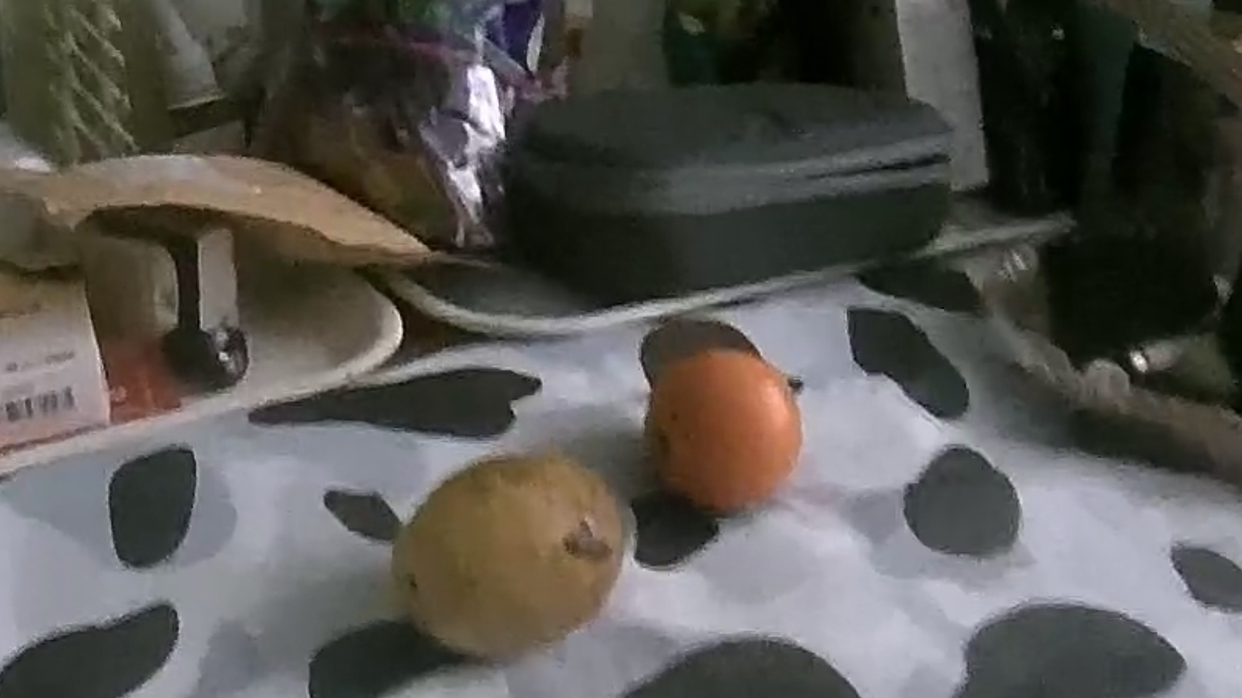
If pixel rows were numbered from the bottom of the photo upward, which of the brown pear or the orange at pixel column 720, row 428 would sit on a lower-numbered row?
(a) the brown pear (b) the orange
a

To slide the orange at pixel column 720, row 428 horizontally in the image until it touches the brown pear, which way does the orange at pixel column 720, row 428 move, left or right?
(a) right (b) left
b

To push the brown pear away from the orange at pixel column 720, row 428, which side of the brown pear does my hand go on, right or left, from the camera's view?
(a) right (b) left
a

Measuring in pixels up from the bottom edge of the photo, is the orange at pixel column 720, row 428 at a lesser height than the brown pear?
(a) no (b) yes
a

